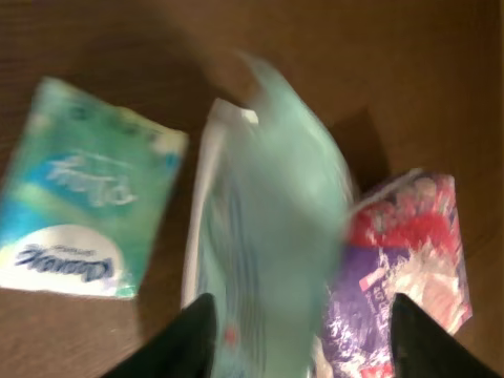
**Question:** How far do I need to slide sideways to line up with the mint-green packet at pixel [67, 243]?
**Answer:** Left 3.4 inches

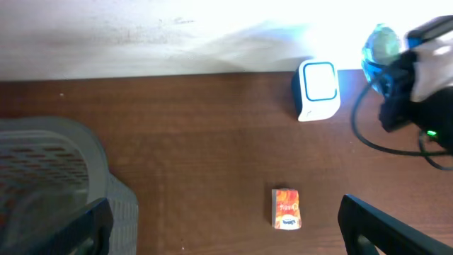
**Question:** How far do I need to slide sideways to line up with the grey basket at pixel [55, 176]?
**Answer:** Left 11.8 inches

